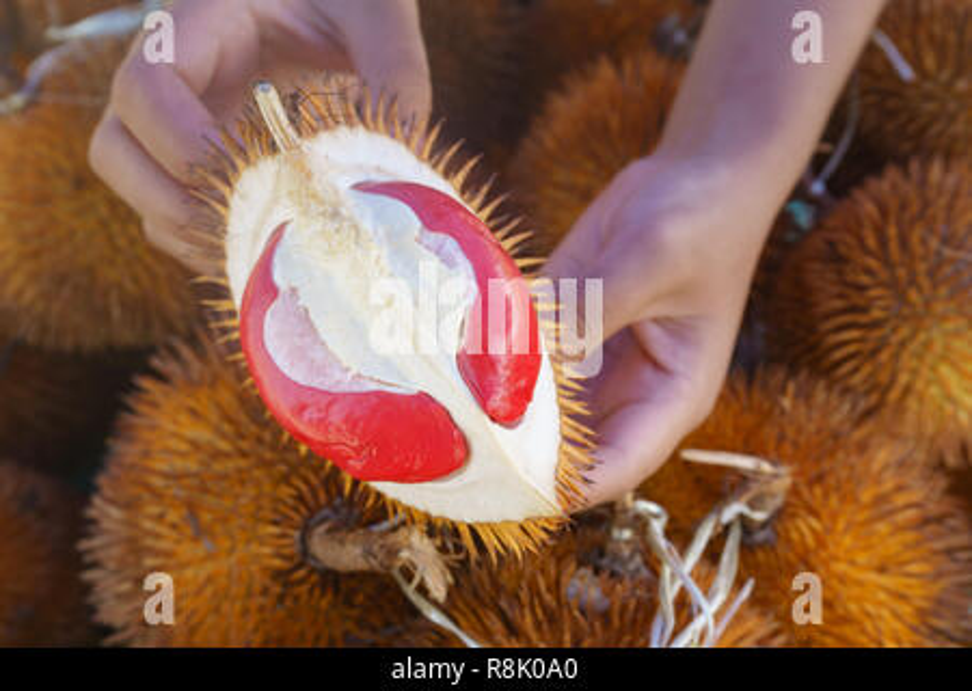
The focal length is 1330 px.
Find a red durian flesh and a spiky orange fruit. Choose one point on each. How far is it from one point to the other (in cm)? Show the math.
Red durian flesh: pixel (344, 413), depth: about 35.1 cm
Spiky orange fruit: pixel (359, 301), depth: about 35.0 cm
Difference in the image plane: about 3.0 cm
Depth difference = 35.1 - 35.0 = 0.1 cm
Straight-line distance = sqrt(difference in the image plane^2 + depth difference^2) = sqrt(3.0^2 + 0.1^2) = 3.0 cm
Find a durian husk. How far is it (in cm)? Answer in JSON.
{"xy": [480, 201], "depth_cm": 40.5}
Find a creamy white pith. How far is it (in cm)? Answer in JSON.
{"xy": [366, 305], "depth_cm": 34.9}
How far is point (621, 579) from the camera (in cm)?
50.0
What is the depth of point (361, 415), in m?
0.351
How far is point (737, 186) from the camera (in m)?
0.509
